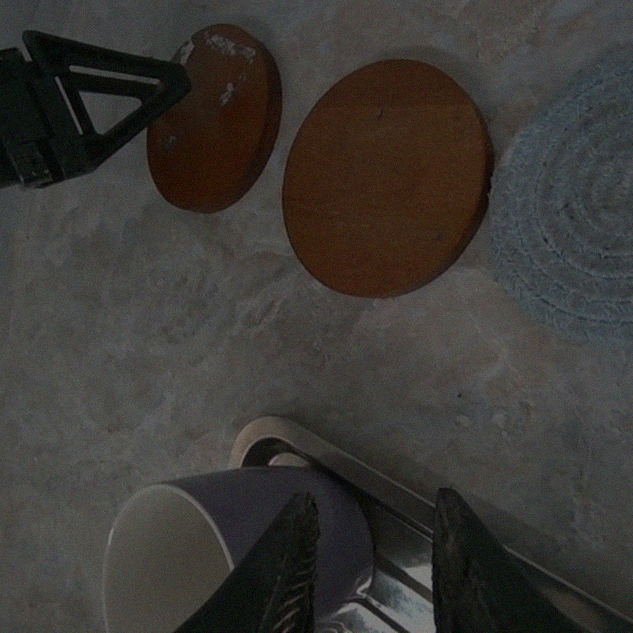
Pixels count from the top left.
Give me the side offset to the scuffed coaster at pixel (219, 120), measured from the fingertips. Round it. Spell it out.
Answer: left nine centimetres
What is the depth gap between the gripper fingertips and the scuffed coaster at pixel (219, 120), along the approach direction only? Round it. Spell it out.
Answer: twenty-six centimetres
